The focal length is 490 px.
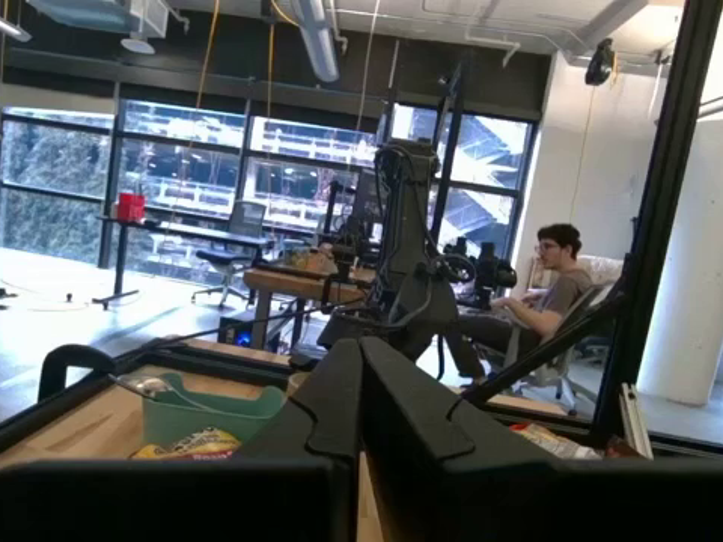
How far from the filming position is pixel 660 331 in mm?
3762

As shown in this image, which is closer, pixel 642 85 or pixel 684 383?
pixel 684 383

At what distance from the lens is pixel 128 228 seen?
14.681 ft

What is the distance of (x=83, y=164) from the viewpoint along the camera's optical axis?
442.3cm

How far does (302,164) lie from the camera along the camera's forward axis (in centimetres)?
442.2

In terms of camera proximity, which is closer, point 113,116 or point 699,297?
point 699,297

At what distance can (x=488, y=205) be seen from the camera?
14.751ft

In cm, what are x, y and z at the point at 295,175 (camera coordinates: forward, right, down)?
(442.9, -60.5, -87.0)

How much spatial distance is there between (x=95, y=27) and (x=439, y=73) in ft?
10.319

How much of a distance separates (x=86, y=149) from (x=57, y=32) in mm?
1125

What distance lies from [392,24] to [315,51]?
0.761 m

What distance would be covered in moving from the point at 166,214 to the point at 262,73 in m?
1.581

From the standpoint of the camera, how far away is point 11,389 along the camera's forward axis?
2429 mm

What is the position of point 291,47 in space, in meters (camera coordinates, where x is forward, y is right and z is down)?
(4.383, -0.640, -2.021)

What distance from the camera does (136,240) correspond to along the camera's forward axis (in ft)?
14.727

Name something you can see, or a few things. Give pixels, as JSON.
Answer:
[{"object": "person", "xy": [558, 286]}]

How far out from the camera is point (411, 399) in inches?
2.97

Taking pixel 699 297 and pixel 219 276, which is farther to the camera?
pixel 219 276
